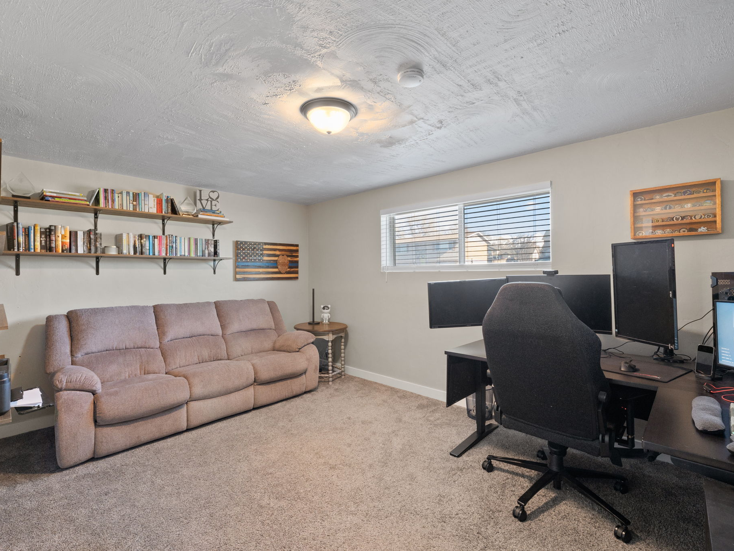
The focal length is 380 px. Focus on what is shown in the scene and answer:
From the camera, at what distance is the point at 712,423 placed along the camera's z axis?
1.26 meters

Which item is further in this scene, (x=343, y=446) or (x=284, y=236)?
(x=284, y=236)

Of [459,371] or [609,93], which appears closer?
[609,93]

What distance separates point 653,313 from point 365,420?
223 cm

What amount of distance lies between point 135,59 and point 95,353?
2.44 meters

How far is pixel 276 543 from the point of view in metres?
1.79

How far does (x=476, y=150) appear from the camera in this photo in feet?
10.1

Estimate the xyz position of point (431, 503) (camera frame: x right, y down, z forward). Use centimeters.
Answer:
(36, 127, 210)

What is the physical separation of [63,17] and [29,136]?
5.44 ft

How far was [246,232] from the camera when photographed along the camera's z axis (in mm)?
4562

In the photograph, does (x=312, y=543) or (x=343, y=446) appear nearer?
(x=312, y=543)

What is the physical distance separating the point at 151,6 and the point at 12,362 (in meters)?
3.18

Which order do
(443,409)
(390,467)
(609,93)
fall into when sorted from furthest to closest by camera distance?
(443,409), (390,467), (609,93)

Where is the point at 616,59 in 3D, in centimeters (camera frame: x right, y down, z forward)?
(116, -101, 178)

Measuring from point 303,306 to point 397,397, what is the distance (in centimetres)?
196

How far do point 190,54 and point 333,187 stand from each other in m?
2.59

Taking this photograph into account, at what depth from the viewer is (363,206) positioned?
4551 mm

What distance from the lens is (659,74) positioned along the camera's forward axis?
1.93 m

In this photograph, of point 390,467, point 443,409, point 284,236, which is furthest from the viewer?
point 284,236

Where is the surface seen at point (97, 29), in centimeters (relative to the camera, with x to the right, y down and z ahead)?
(-110, -100, 150)

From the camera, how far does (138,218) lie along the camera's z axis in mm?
3700

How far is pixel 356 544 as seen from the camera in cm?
179

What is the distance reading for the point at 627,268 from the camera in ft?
7.64
